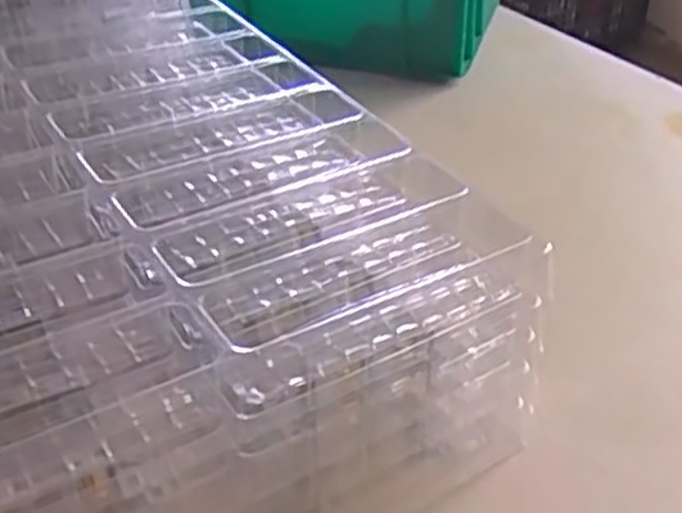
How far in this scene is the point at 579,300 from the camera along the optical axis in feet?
1.935

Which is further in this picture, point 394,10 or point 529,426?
point 394,10

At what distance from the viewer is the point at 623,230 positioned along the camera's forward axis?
667 millimetres

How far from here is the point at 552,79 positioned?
0.900 m

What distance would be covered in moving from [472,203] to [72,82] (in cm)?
30.7

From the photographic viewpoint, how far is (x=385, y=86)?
35.19 inches

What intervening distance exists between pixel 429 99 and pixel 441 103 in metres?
0.015

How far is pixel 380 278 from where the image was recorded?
1.519 feet

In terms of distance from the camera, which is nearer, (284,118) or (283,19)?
(284,118)

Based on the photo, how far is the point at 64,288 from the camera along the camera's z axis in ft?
1.436

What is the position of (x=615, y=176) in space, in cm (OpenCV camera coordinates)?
(24.1, -7.0, 74.3)

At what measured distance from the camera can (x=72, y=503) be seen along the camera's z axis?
1.122 feet

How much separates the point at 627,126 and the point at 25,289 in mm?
595

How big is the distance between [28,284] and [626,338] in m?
0.366

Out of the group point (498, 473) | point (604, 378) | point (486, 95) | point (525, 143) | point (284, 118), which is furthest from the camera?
point (486, 95)

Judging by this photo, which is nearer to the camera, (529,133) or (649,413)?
(649,413)

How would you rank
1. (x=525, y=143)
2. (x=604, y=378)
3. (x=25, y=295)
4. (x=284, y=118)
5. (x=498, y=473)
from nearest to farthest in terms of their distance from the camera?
(x=25, y=295) → (x=498, y=473) → (x=604, y=378) → (x=284, y=118) → (x=525, y=143)

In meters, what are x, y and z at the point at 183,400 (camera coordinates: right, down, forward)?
(-0.067, 0.061, 0.382)

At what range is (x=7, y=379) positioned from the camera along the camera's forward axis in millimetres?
386

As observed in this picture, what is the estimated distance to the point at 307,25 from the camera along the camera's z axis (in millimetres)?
920

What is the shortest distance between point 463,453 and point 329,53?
560 millimetres

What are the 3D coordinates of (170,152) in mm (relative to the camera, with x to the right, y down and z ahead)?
(-108, -67, 566)

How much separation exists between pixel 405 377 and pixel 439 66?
1.735 feet
